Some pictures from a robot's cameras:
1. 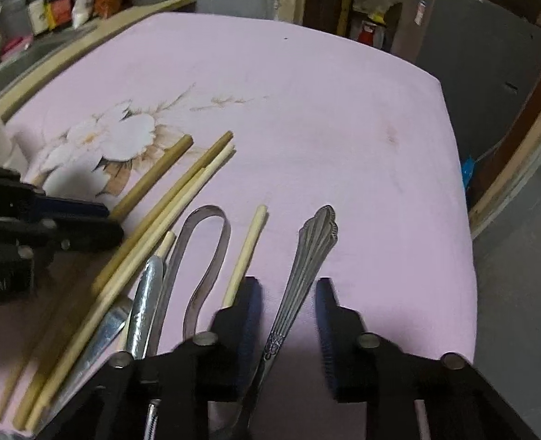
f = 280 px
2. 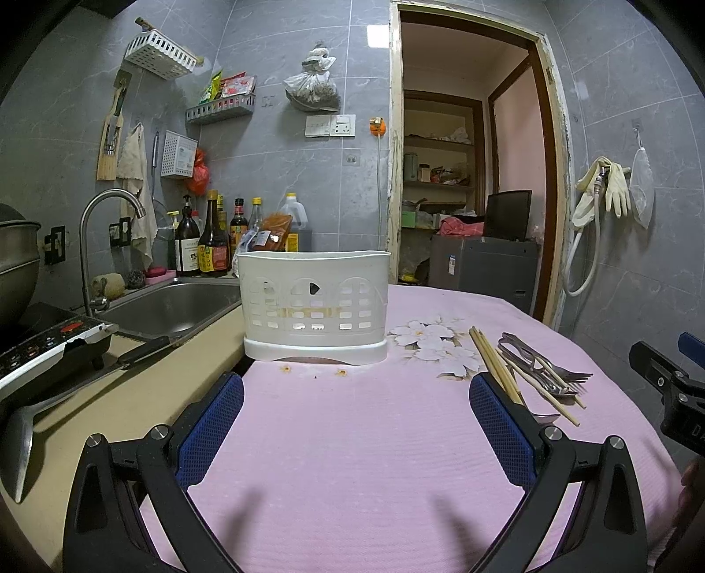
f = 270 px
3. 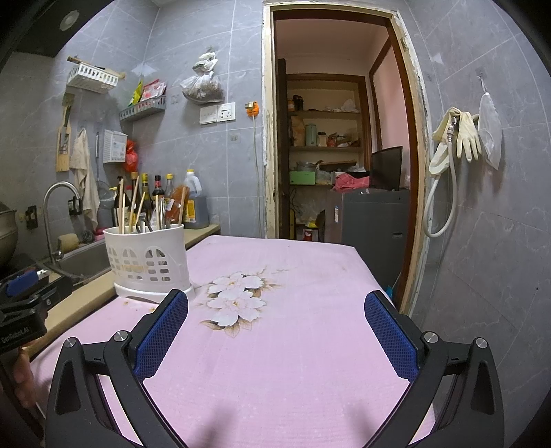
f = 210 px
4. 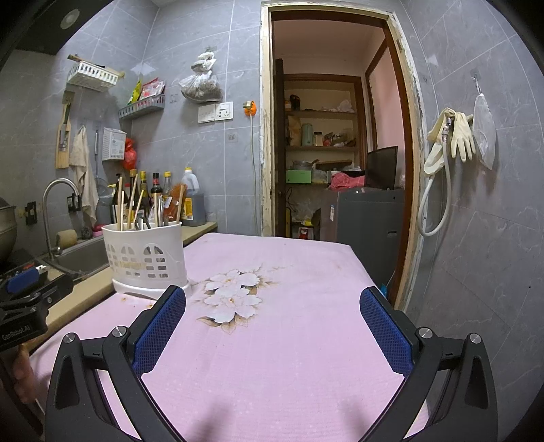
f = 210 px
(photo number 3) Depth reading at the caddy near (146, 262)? It's roughly 29.8 cm from the lens.
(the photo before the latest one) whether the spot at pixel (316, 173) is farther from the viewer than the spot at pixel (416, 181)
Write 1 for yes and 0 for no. 1
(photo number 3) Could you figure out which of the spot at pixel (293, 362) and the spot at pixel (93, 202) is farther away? It's the spot at pixel (93, 202).
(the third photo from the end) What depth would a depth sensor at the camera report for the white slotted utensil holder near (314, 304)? Maybe 29.8 cm.
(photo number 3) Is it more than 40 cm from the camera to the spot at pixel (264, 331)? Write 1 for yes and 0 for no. 0
